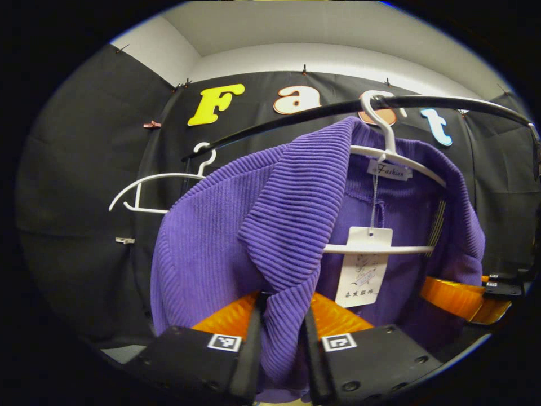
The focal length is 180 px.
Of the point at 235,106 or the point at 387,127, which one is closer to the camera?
the point at 387,127

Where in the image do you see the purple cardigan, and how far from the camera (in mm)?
[238, 237], 111 mm

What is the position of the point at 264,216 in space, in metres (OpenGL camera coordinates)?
(-0.004, -0.009, -0.107)

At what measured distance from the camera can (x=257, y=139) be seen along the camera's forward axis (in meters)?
0.739

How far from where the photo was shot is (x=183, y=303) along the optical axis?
0.100 meters

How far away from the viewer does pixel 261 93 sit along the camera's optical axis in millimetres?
772

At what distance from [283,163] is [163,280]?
0.430 ft

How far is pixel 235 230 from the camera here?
0.405 feet

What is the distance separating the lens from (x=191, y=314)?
97 millimetres

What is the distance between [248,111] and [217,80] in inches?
18.27

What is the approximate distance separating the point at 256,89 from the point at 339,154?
0.945 meters

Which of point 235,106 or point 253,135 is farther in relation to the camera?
point 235,106

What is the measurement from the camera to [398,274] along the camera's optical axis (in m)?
0.138

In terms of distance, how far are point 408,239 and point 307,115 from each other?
8.02 inches

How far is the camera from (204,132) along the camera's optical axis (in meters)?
0.803

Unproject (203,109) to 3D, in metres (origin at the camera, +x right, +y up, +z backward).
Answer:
(-0.384, 0.588, -0.831)

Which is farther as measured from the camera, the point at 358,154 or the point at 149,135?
the point at 149,135

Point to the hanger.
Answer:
(390,158)

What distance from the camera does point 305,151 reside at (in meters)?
0.115
